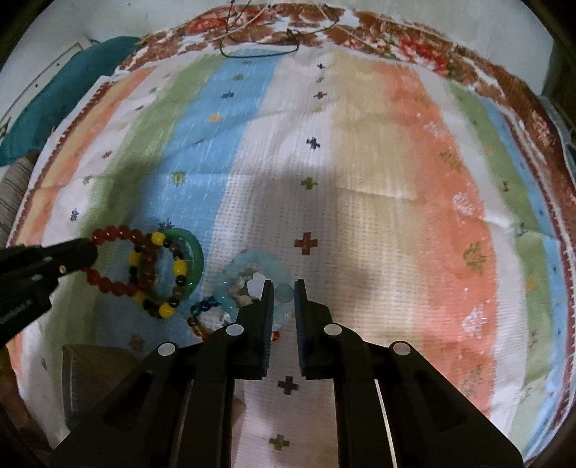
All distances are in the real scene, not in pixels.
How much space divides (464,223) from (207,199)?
0.908 ft

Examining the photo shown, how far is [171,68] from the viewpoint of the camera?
357mm

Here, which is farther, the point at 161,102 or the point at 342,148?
the point at 161,102

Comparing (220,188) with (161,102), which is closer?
(220,188)

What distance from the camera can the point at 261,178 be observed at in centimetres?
21.1

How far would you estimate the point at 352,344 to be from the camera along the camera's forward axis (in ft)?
0.22

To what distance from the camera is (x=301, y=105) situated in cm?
26.2

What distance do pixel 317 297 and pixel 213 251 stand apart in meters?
0.10

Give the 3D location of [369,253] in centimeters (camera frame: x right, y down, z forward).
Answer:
(6.9, 1.5, 17.9)

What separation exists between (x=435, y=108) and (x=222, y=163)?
370mm

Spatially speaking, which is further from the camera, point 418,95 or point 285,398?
point 418,95

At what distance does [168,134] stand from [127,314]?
235 mm

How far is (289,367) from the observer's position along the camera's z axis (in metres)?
0.14

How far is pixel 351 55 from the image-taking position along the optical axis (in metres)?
0.35

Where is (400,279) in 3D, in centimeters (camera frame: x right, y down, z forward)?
(9.6, 3.8, 17.0)

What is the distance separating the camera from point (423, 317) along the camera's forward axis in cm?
15.7

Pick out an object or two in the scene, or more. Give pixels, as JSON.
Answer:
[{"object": "pale blue bead bracelet", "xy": [251, 277]}]

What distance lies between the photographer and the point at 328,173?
211 mm
